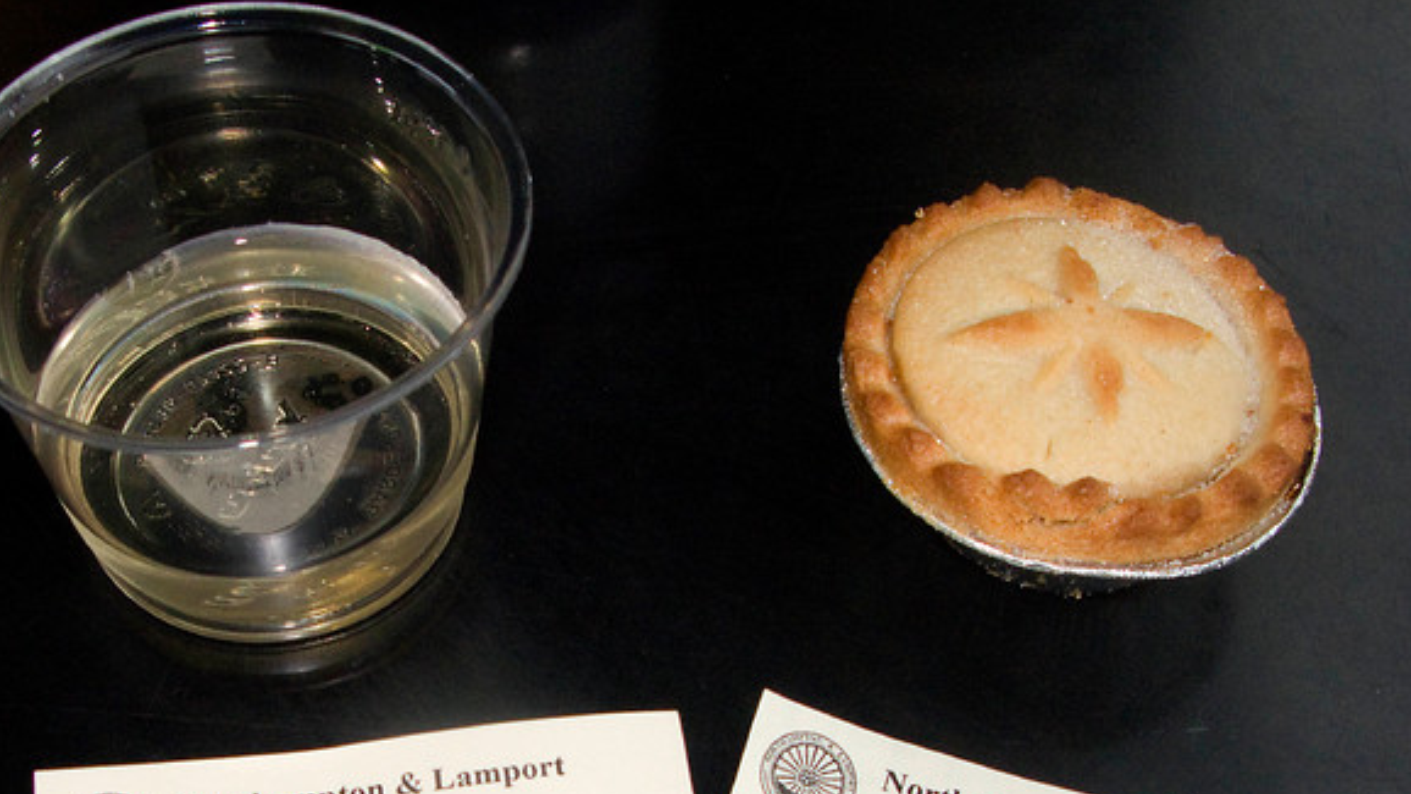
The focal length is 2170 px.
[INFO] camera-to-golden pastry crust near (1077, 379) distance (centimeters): 31
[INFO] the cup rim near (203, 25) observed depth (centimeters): 31
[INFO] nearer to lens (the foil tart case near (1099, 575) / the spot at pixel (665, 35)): foil tart case near (1099, 575)
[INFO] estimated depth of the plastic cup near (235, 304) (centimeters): 32
